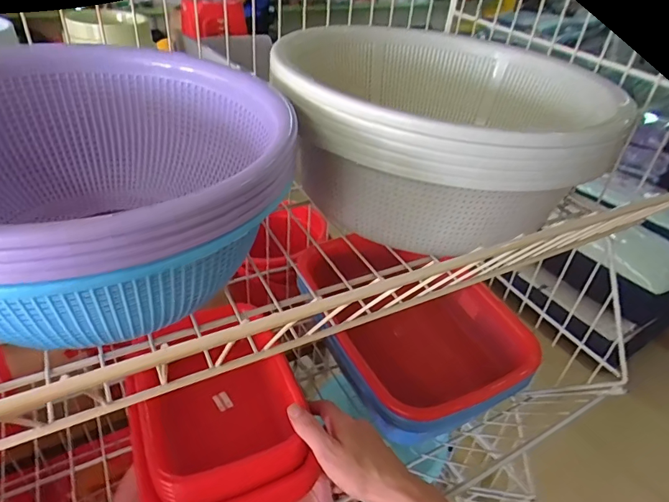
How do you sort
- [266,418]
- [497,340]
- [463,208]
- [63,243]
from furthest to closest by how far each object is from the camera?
1. [497,340]
2. [266,418]
3. [463,208]
4. [63,243]

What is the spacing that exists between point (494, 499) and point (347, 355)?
445mm

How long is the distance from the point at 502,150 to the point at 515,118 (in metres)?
0.291

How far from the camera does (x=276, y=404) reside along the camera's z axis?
1.701ft

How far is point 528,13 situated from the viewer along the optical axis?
53.0cm

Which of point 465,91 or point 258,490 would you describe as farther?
point 465,91

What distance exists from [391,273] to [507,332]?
297mm

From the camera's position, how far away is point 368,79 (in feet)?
1.824

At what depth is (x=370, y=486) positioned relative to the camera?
0.405 meters

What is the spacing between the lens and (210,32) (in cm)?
259.4

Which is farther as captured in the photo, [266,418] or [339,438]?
[266,418]

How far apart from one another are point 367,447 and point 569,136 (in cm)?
36.0

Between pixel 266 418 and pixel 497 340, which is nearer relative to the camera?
pixel 266 418

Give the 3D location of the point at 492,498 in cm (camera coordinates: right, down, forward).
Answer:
(27.2, 42.7, 78.3)

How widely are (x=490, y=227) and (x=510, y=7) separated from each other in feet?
1.101

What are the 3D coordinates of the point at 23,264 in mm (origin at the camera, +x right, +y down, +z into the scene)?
(-139, 6, 203)

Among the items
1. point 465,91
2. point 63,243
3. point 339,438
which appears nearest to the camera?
point 63,243

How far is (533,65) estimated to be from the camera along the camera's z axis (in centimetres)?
52.3

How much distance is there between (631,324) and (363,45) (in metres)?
1.690

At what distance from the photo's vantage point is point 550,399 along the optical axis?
23.46 inches

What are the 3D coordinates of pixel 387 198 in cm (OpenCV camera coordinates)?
(4.2, -4.2, 36.1)

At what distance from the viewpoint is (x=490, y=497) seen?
2.571 ft

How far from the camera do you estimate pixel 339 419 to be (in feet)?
1.519
